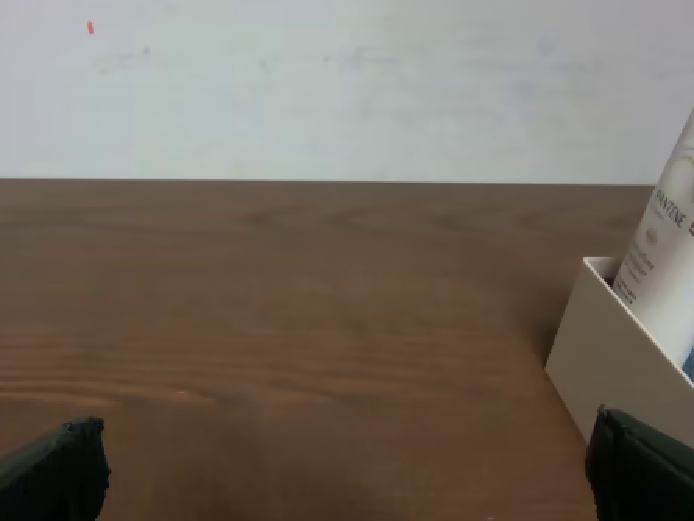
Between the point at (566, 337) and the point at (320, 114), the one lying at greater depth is the point at (320, 114).
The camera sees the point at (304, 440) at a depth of 29 cm.
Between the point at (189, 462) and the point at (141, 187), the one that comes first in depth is the point at (189, 462).
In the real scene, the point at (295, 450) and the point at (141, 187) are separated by 40 cm, point to point.
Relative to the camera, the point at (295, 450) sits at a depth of 29 cm.
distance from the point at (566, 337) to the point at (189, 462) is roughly 24 cm
